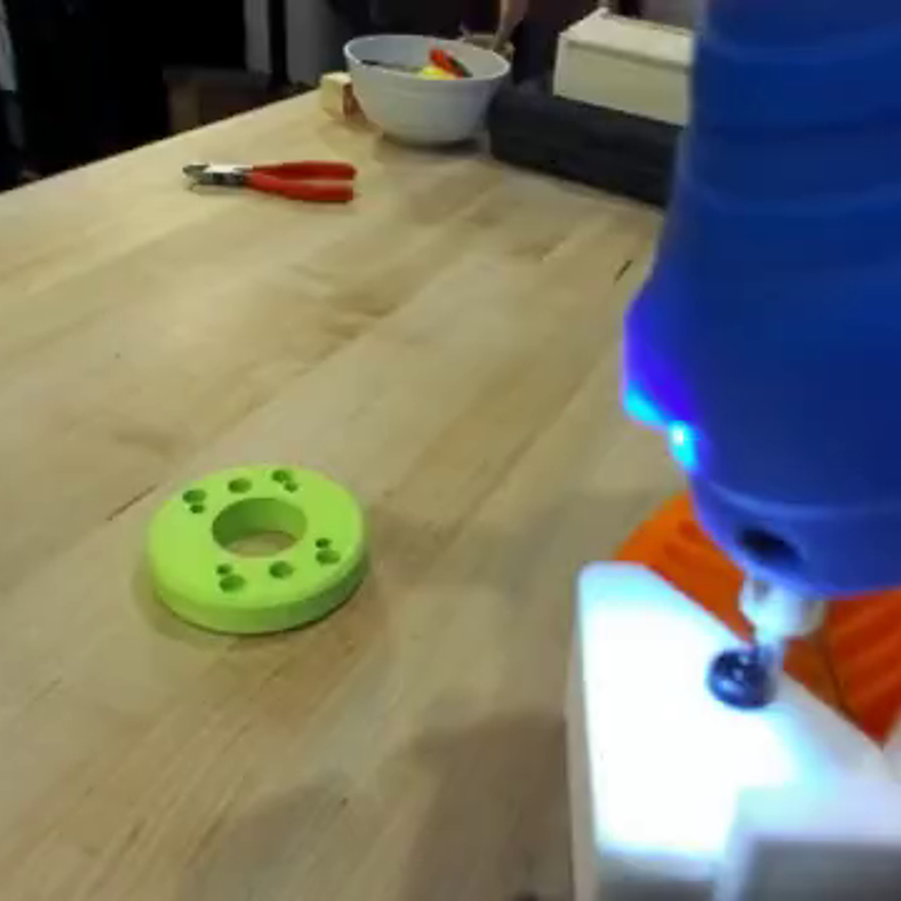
How much jaw opening does the green disc @ (246,591) require? Reply in plain English. 8.5 cm, roughly.
Need depth of the green disc @ (246,591) from the camera. Reply in plain English. Maybe 35.2 cm.
